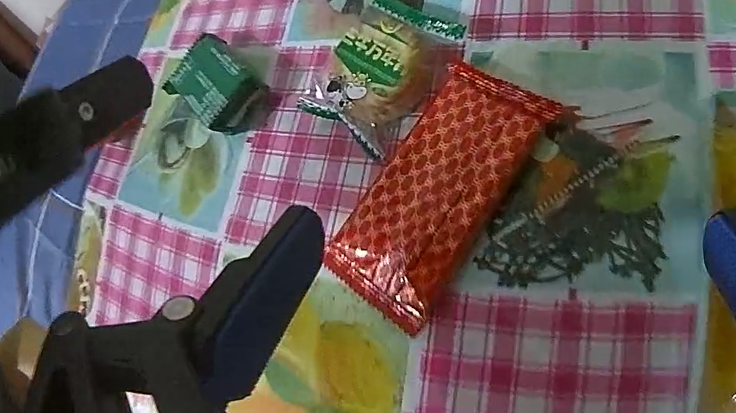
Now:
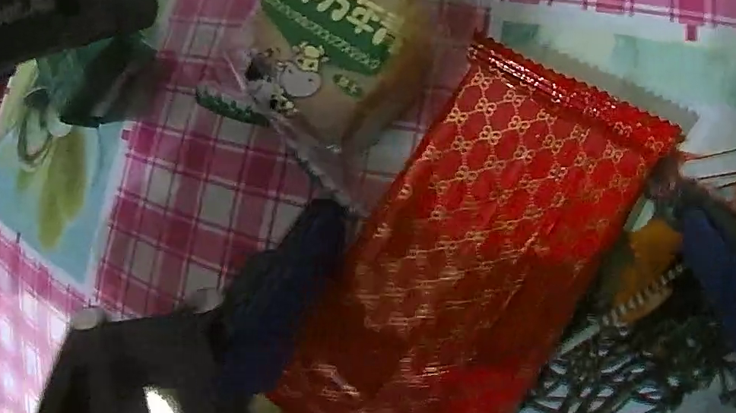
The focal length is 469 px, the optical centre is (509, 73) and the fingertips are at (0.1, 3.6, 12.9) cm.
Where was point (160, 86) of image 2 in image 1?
[272, 108]
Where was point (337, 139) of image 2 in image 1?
[377, 120]
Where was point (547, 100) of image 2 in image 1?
[488, 92]
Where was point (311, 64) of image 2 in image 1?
[361, 82]
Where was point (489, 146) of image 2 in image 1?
[457, 117]
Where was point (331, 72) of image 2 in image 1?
[371, 86]
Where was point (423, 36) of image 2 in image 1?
[420, 65]
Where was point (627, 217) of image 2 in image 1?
[536, 150]
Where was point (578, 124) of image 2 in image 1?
[506, 102]
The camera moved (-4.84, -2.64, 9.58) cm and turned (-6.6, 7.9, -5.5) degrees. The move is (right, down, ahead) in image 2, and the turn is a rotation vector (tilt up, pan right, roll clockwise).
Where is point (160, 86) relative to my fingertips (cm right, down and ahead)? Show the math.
In image 1: (272, 108)
Lens distortion: significant, but it mostly cancels in the depth
With the camera's turn undone = (272, 108) rotated by (6.6, -7.9, 5.5) degrees = (184, 26)
Shift in y = 26 - 86 = -60 px
Pixels from centre = 26 - 73 = -47 px
Depth = (focal length * move down - pixels from centre * move ahead) / shift = (469 * (-2.64) - (-47) * 9.58) / (-60) = (-1238.16 - (-450.26)) / (-60) = -787.9 / (-60) = 13.1 cm
Right of the camera ~ -12.3 cm
Down from the camera ~ 0.5 cm
From the fingertips = (right, down, depth) - fingertips = (-12.3, 0.5, 13.1) - (0.1, 3.6, 12.9) = (-12.4, -3.1, 0.2) cm
Would closing now pinch that exact spot? no
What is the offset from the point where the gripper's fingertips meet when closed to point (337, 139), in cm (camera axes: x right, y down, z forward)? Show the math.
In image 1: (377, 120)
Lens distortion: small
With the camera's turn undone = (377, 120) rotated by (6.6, -7.9, 5.5) degrees = (303, 50)
Shift in y = 50 - 139 = -89 px
Pixels from centre = 50 - 73 = -23 px
Depth = (focal length * move down - pixels from centre * move ahead) / shift = (469 * (-2.64) - (-23) * 9.58) / (-89) = (-1238.16 - (-220.34)) / (-89) = -1017.82 / (-89) = 11.4 cm
Right of the camera ~ -4.4 cm
Down from the camera ~ 1.7 cm
From the fingertips = (right, down, depth) - fingertips = (-4.4, 1.7, 11.4) - (0.1, 3.6, 12.9) = (-4.5, -1.9, -1.5) cm
Would closing now pinch that exact spot? no
